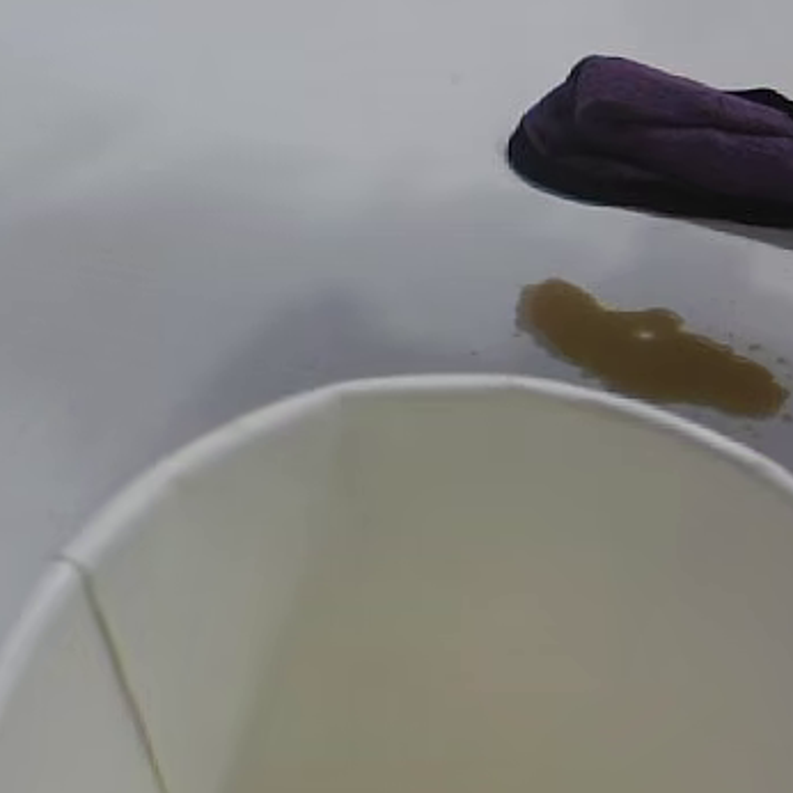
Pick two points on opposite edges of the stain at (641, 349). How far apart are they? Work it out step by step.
True size ~ 7.5 cm
Edge pixels: (519, 316), (786, 390)
Size in pixels = sqrt((786 - 519)**2 + (390 - 316)**2) = 277 px
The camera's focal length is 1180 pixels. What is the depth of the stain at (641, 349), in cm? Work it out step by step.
Distance = focal length * true size / size in pixels = 1180 * 7.5 / 277 = 31.9 cm
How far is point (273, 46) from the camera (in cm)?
42.8
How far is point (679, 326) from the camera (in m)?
0.33
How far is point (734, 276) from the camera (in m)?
0.35
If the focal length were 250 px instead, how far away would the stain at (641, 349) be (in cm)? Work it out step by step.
Distance = focal length * true size / size in pixels = 250 * 7.5 / 277 = 6.8 cm
